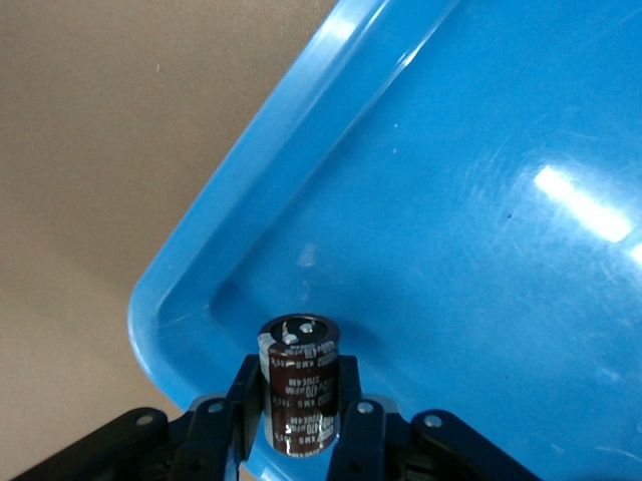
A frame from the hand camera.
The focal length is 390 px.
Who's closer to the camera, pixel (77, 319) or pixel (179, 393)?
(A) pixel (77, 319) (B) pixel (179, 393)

B

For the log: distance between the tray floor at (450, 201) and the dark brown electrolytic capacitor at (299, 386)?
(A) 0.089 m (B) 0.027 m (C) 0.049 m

A

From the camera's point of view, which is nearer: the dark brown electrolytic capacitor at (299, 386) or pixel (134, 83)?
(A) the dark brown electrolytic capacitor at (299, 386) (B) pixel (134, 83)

A

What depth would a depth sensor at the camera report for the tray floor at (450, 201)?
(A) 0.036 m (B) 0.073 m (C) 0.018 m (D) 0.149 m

D

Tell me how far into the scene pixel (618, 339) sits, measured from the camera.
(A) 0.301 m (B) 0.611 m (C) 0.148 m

C

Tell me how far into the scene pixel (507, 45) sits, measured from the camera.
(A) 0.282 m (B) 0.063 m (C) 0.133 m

C

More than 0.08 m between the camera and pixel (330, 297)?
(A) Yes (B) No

A

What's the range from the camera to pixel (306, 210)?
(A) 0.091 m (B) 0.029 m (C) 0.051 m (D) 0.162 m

D

